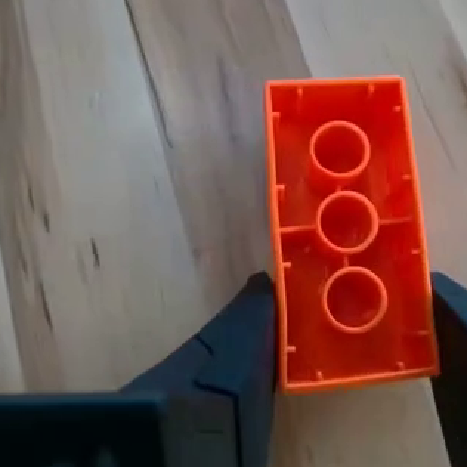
Can I get the width of the small orange block at (348, 235)?
1. 1.8cm
2. 0.7cm
3. 1.1cm
4. 3.0cm
4. 3.0cm
how big is the small orange block at (348, 235) lengthwise
1. 3.0cm
2. 1.4cm
3. 6.2cm
3. 6.2cm
